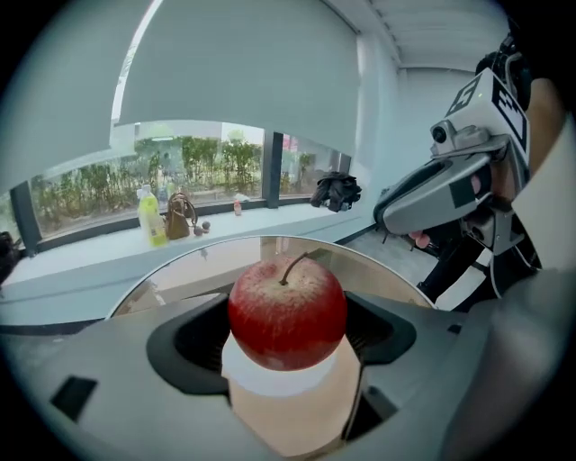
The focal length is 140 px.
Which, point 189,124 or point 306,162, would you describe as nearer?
point 189,124

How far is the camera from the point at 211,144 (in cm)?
76.1

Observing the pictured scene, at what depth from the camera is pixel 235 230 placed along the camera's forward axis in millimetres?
666

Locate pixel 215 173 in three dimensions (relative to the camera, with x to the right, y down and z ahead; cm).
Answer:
(-51.7, -40.4, 85.7)

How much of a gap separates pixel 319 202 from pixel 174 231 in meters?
1.189

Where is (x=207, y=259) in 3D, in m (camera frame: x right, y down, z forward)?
(-0.235, 0.086, 0.357)

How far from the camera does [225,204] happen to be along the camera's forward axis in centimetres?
89.1

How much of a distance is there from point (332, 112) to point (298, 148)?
19.52 inches

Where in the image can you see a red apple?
[288, 311]

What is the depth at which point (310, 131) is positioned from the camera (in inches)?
37.86

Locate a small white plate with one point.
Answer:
[270,380]

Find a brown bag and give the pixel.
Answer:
(180, 216)

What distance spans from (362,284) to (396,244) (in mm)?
1975

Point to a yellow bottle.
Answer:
[150,221]

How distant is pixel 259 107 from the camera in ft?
2.198

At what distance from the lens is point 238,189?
0.997 metres

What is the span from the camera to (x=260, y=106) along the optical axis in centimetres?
67.1

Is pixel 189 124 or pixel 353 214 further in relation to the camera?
pixel 353 214

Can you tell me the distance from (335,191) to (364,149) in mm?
734

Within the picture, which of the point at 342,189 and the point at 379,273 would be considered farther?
the point at 342,189

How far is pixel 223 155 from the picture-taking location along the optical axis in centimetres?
83.9
